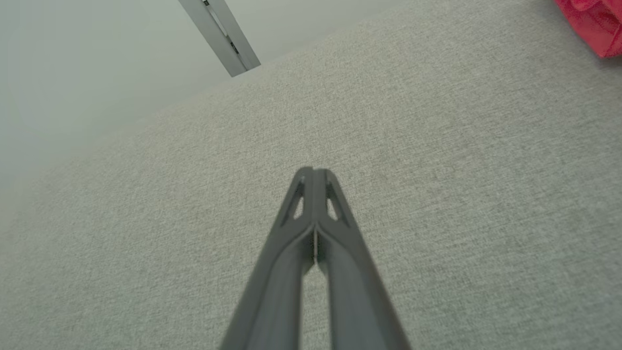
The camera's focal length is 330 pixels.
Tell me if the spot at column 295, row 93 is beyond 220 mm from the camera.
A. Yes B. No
A.
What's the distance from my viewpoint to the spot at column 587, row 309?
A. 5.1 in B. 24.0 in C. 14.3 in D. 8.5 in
A.
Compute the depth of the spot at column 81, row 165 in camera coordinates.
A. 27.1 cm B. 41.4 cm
B.
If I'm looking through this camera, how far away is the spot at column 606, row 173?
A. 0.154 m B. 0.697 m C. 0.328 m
A.
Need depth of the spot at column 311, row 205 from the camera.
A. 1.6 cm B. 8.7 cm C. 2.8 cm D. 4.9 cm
B.
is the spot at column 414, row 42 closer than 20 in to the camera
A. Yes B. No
A.
